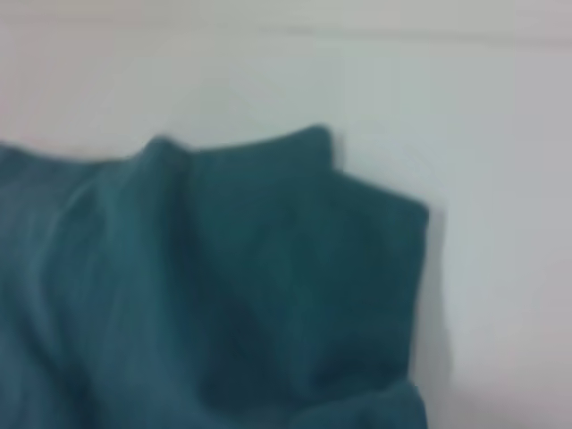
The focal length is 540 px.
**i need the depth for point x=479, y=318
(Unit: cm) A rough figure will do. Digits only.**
27

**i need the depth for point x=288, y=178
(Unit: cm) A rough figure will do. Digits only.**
32

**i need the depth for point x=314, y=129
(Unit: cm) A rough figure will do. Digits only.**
34

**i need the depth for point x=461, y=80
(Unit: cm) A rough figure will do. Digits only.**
34

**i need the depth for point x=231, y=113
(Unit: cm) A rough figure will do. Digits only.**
37

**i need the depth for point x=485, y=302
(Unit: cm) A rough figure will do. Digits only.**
27

